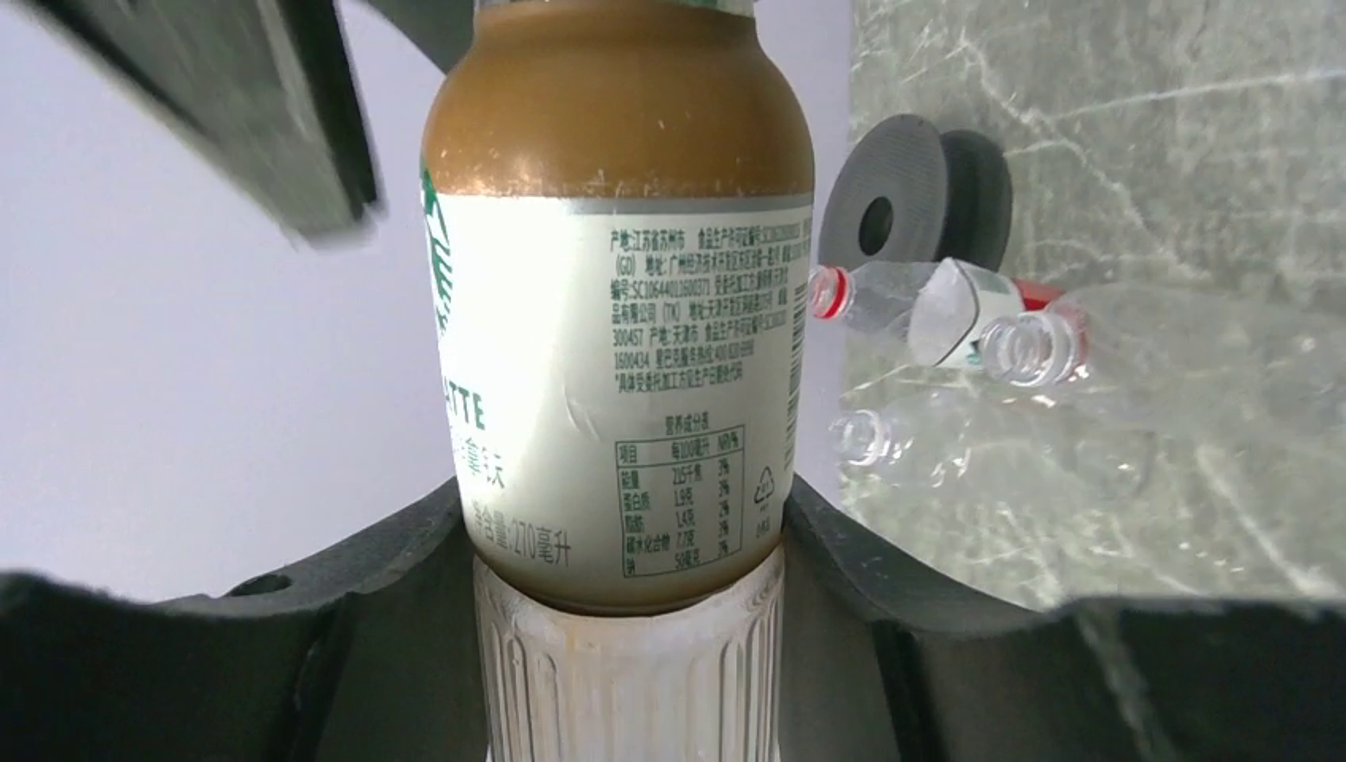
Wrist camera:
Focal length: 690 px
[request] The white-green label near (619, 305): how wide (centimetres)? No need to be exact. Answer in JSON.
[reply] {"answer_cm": 5}
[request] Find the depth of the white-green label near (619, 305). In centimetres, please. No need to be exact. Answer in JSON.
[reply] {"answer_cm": 8}
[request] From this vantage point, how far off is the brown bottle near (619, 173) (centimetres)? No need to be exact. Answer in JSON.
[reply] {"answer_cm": 7}
